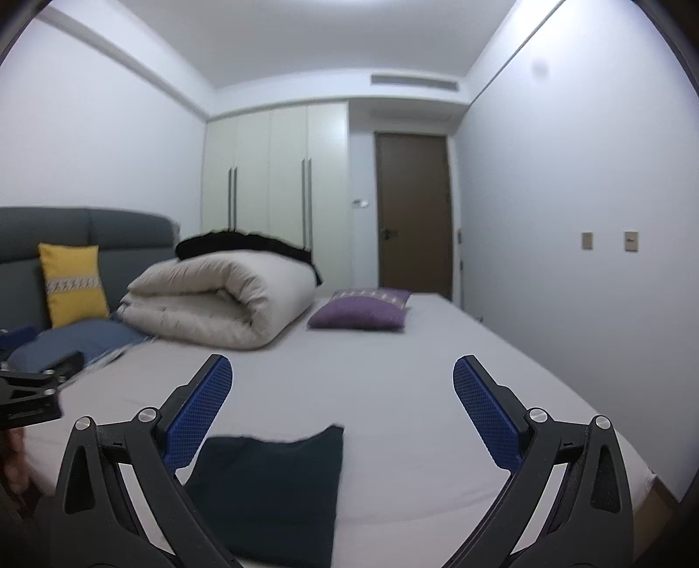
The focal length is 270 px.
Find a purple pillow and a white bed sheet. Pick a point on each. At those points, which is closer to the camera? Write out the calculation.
Purple pillow: at (372, 308), depth: about 119.7 cm
White bed sheet: at (420, 478), depth: about 36.7 cm
Compare the depths: 36.7 < 119.7
Answer: white bed sheet
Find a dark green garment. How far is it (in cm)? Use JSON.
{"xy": [265, 497], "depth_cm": 30.6}
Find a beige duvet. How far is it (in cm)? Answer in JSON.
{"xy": [229, 300], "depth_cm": 105.2}
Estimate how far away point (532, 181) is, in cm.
140.9
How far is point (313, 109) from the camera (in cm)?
242.1
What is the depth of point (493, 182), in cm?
202.6
